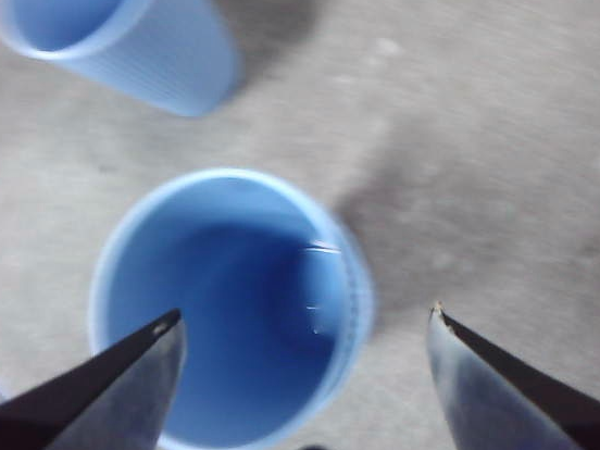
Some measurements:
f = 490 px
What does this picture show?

It shows a close view from above of two blue cups on a rough grey surface, with the tips of a gripper at the bottom edge.

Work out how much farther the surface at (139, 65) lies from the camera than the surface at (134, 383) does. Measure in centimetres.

12.5

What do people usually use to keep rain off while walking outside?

An umbrella

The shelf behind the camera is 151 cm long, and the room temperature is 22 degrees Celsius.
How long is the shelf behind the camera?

151 cm

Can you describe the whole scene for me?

A blue cup with its open top facing the camera sits between two dark gripper fingers, and another blue cup is partly visible at the top left. The surface beneath them is grey and mottled, with soft shadows beside the cups. The image is somewhat blurry.

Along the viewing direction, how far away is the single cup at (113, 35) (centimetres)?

20.0

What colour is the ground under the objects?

The ground is grey.

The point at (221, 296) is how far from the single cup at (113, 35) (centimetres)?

11.5

